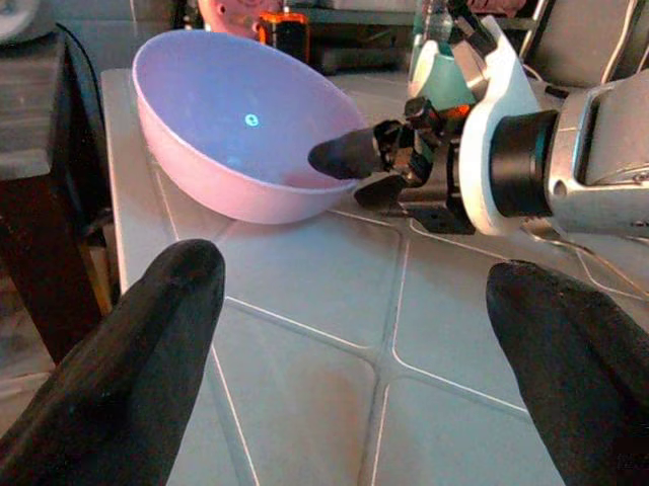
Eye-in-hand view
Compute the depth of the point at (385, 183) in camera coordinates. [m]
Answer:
0.245 metres
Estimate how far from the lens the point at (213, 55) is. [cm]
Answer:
27.5 centimetres
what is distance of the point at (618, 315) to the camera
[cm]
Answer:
7.0 centimetres
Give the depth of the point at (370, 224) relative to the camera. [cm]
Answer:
26.5 centimetres
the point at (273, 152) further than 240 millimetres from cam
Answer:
yes
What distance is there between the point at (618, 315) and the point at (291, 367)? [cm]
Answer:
12.2 centimetres
